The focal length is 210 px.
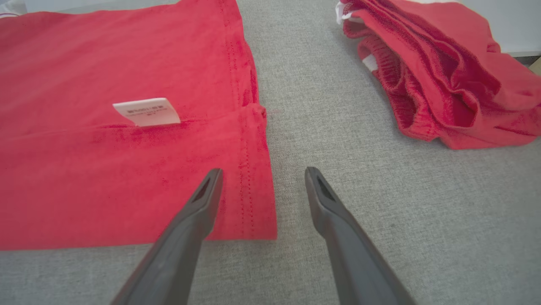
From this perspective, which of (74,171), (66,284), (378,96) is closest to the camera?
(66,284)

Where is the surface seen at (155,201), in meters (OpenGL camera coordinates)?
(-0.071, -0.021, -0.127)

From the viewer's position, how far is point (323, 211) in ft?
0.272

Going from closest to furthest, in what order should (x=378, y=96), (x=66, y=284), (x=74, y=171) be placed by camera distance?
(x=66, y=284)
(x=74, y=171)
(x=378, y=96)

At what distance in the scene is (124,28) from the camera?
0.204 metres

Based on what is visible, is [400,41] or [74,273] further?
[400,41]

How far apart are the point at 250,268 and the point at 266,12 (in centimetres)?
24.9

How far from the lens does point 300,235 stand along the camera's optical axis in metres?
0.120

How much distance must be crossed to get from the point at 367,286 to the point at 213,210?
2.54 inches

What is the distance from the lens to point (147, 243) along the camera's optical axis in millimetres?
119

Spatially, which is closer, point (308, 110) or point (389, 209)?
point (389, 209)

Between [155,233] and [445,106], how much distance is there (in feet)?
0.635

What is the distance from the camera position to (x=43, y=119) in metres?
0.150

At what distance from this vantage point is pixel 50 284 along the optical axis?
0.107 meters

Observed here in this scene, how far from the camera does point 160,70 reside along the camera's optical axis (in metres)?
0.175

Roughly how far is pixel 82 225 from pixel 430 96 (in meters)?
0.227

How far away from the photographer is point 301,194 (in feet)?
0.424

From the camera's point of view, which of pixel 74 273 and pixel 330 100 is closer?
pixel 74 273

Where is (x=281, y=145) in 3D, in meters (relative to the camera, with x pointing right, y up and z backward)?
(0.007, 0.015, -0.142)

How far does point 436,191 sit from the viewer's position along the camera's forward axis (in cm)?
13.2

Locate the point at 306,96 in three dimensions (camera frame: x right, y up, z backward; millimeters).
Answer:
(28, 55, -161)

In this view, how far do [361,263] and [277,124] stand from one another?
10.8 cm

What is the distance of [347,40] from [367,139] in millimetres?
114
